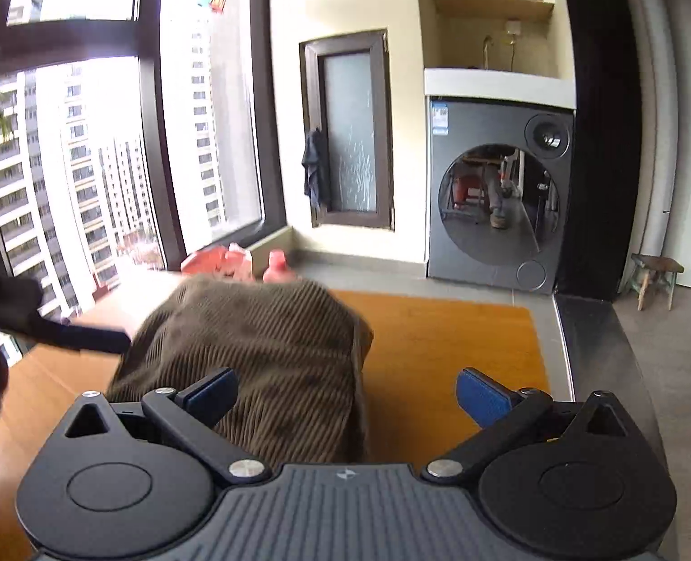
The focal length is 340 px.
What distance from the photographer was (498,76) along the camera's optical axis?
3.656 ft

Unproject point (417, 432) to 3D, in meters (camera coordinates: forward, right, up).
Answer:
(0.227, 0.053, -0.112)

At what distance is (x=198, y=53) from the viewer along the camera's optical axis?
1188 millimetres

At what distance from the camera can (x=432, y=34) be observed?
1329 millimetres

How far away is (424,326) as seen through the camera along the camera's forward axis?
1.159ft

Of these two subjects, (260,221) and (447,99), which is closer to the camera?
(447,99)

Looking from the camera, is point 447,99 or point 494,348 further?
point 447,99

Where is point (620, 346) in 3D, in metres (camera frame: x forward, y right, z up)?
(1.004, 1.107, -0.252)

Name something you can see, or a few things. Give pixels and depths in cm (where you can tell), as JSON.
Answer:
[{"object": "small wooden stool", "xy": [656, 274]}, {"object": "grey washing machine", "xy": [500, 193], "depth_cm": 130.2}]

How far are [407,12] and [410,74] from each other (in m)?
0.321

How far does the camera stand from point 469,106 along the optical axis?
1196 millimetres

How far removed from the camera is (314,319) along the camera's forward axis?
197mm

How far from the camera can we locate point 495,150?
48.49 inches

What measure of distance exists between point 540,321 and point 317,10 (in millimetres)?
1791

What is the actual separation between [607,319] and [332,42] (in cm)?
182.6

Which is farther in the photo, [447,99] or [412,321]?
[447,99]

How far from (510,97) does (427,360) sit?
132.2 cm

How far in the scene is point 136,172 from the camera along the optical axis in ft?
3.518
